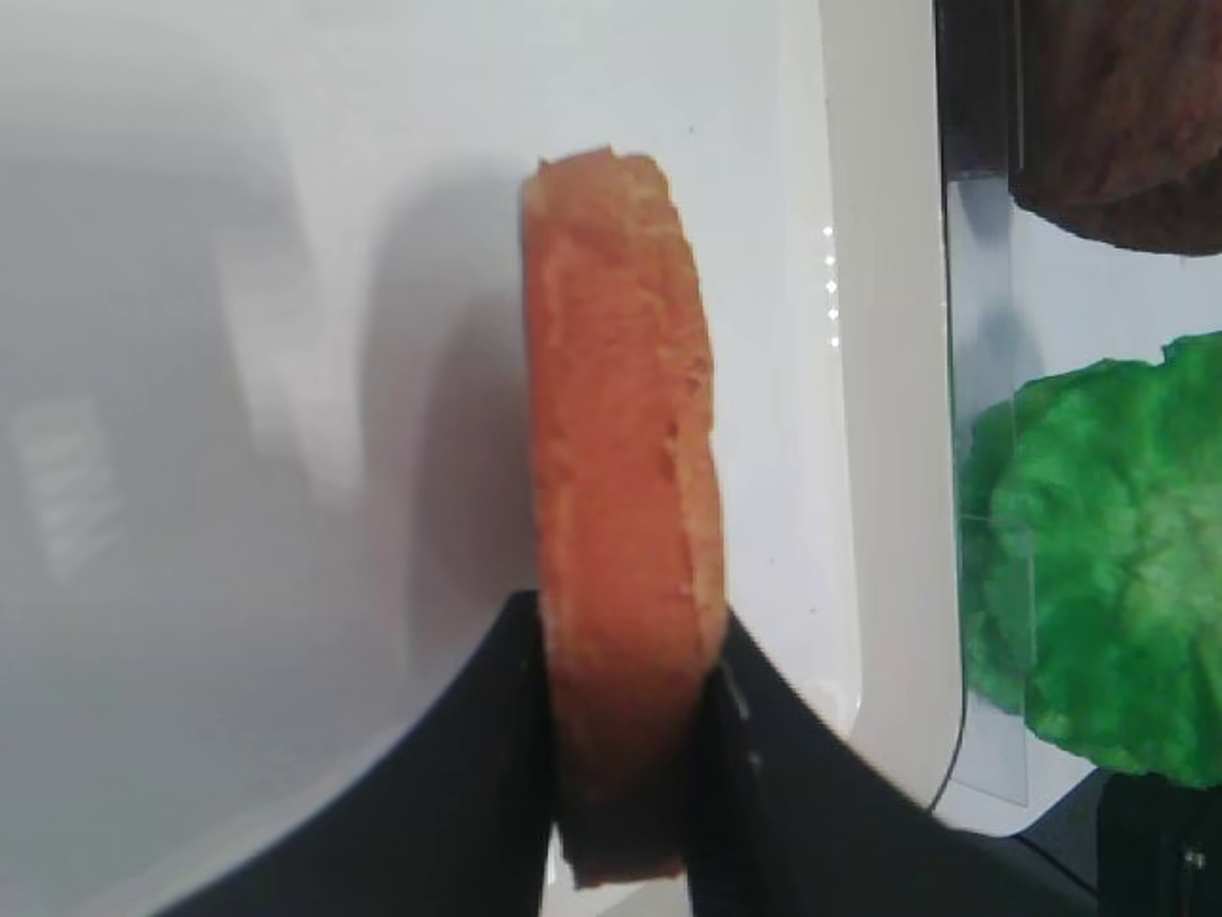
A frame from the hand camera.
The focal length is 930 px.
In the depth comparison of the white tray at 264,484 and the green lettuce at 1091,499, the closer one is the white tray.
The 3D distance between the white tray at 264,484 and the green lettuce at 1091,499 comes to 7.9 inches.
